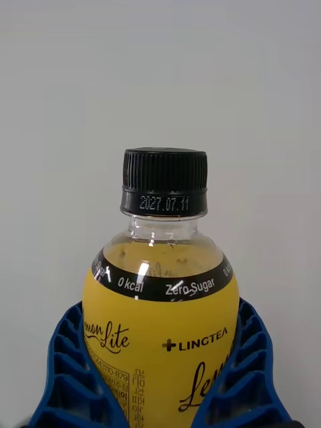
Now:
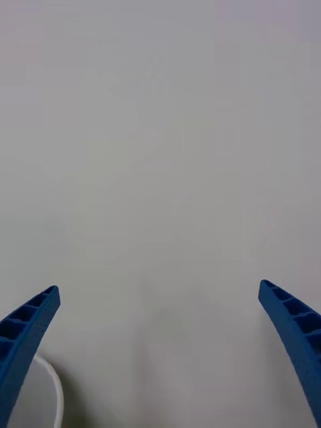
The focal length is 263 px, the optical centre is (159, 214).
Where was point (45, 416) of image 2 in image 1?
out of view
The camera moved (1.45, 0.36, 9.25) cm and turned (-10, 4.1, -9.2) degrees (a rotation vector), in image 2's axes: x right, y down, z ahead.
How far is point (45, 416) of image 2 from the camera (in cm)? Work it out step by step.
In image 1: out of view, so can't triangulate
Depth by eye ≈ 27.0 cm
